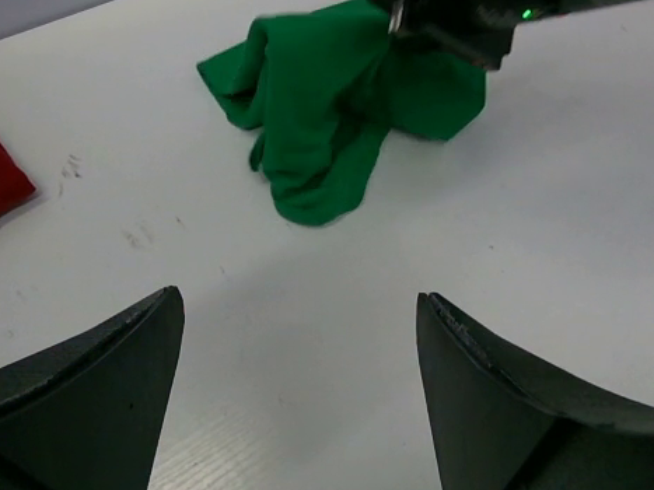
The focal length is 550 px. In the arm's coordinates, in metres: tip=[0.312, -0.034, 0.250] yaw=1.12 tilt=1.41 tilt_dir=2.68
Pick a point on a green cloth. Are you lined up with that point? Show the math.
Green cloth: at (322, 79)
Where the gripper would land if it went straight down: (291, 450)
Gap right in the picture ≈ 0.015 m
Gap up in the picture ≈ 0.243 m
Picture right, in the arm's axes = (cos(yaw), sin(yaw)) = (cos(1.12), sin(1.12)) = (0.436, 0.900)
Picture up, in the arm's axes = (-sin(yaw), cos(yaw)) = (-0.900, 0.436)
Move = gap right × picture right + gap up × picture up = 0.015 × (0.436, 0.900) + 0.243 × (-0.900, 0.436) = (-0.212, 0.119) m
Goal = tip + move = (0.312, -0.034) + (-0.212, 0.119) = (0.100, 0.085) m
Length of the move = √((-0.212)² + 0.119²) = 0.243 m
Lined up (within 0.02 m)? 0.243 ≥ 0.02, so no
